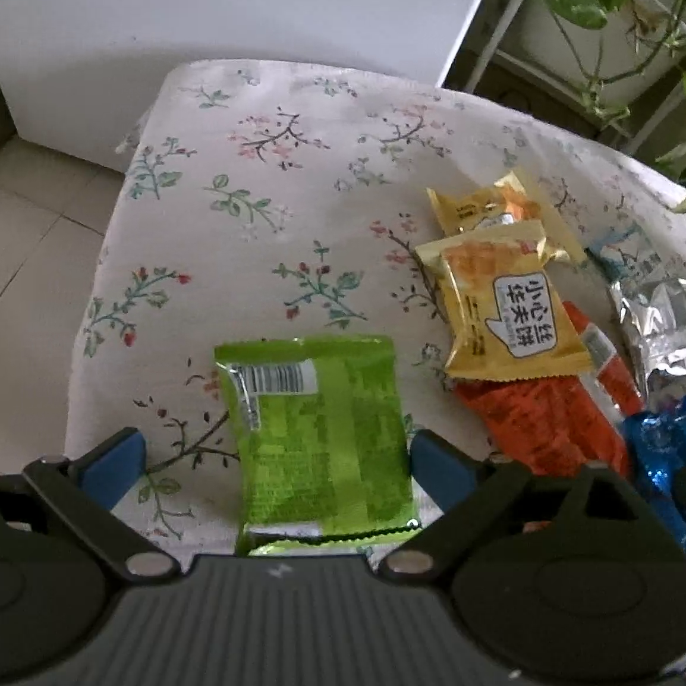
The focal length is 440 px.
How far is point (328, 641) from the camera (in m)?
0.044
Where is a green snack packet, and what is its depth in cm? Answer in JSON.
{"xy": [324, 434], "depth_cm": 14.3}
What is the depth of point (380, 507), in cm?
13.1
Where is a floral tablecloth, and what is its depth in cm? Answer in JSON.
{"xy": [238, 190], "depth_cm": 20.8}
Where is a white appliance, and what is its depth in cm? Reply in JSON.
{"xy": [189, 19], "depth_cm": 28.8}
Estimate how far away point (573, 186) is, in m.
0.260
